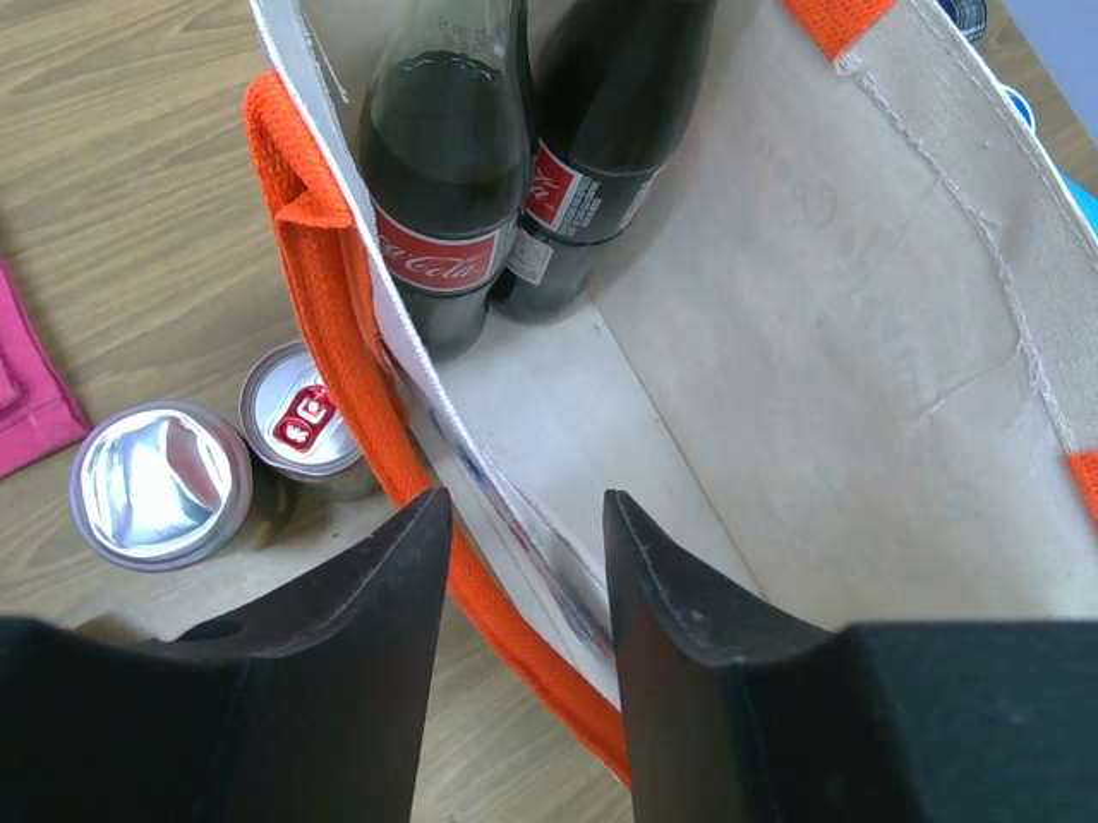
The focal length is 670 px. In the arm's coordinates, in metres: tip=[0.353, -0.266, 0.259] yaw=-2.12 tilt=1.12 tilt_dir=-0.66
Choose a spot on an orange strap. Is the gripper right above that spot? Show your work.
Orange strap: pixel (311, 215)
Spot straight below the gripper: (449, 548)
Error right in the image ≈ -0.048 m
Error up in the image ≈ 0.057 m
Image right, in the arm's axes = (cos(yaw), sin(yaw)) = (cos(-2.12), sin(-2.12)) = (-0.522, -0.853)
Image up, in the arm's axes = (-sin(yaw), cos(yaw)) = (0.853, -0.522)
Move = error right · image right + error up · image up = -0.048 · (-0.522, -0.853) + 0.057 · (0.853, -0.522) = (0.074, 0.011) m
New position = tip + move = (0.353, -0.266) + (0.074, 0.011) = (0.427, -0.255) m
Distance to move = √(0.074² + 0.011²) = 0.075 m
Lined up (within 0.02 m)? 0.075 ≥ 0.02, so no
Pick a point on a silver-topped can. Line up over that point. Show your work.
Silver-topped can: pixel (168, 489)
Spot straight below the gripper: (449, 548)
Error right in the image ≈ -0.101 m
Error up in the image ≈ 0.012 m
Image right, in the arm's axes = (cos(yaw), sin(yaw)) = (cos(-2.12), sin(-2.12)) = (-0.522, -0.853)
Image up, in the arm's axes = (-sin(yaw), cos(yaw)) = (0.853, -0.522)
Move = error right · image right + error up · image up = -0.101 · (-0.522, -0.853) + 0.012 · (0.853, -0.522) = (0.063, 0.080) m
New position = tip + move = (0.353, -0.266) + (0.063, 0.080) = (0.416, -0.186) m
Distance to move = √(0.063² + 0.080²) = 0.102 m
Lined up before the move (within 0.02 m)? 0.102 ≥ 0.02, so no
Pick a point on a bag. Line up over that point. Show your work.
Bag: pixel (826, 359)
Spot straight below the gripper: (449, 548)
Error right in the image ≈ 0.146 m
Error up in the image ≈ 0.074 m
Image right, in the arm's axes = (cos(yaw), sin(yaw)) = (cos(-2.12), sin(-2.12)) = (-0.522, -0.853)
Image up, in the arm's axes = (-sin(yaw), cos(yaw)) = (0.853, -0.522)
Move = error right · image right + error up · image up = 0.146 · (-0.522, -0.853) + 0.074 · (0.853, -0.522) = (-0.013, -0.163) m
New position = tip + move = (0.353, -0.266) + (-0.013, -0.163) = (0.340, -0.429) m
Distance to move = √((-0.013)² + (-0.163)²) = 0.164 m
Lined up before the move (within 0.02 m)? 0.164 ≥ 0.02, so no
